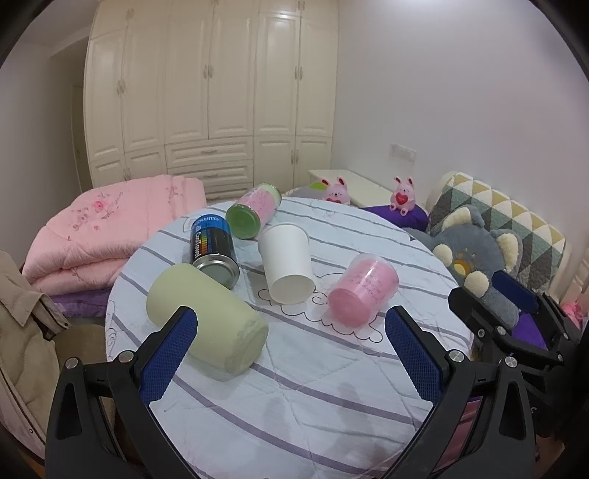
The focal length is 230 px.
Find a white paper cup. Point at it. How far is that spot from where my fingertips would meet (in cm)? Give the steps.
Where the fingertips would meet: at (289, 302), depth ≈ 13.1 cm
White paper cup: at (283, 247), depth ≈ 27.0 cm
Forward = object depth - fingertip depth = 27.0 - 13.1 = 13.9 cm
Right of the fingertips ≈ -0.7 cm
Down from the fingertips ≈ -3.0 cm
Total distance = sqrt(forward^2 + right^2 + down^2) = sqrt(13.9^2 + (-0.7)^2 + (-3.0)^2) = 14.2 cm
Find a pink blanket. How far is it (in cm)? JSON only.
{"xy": [101, 221], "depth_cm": 71.7}
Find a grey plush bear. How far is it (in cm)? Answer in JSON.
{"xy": [473, 251], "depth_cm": 59.0}
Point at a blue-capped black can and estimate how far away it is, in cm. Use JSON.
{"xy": [211, 241], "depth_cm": 26.8}
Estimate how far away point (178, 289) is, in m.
0.180
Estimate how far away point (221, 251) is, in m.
0.260
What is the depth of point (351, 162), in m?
1.844
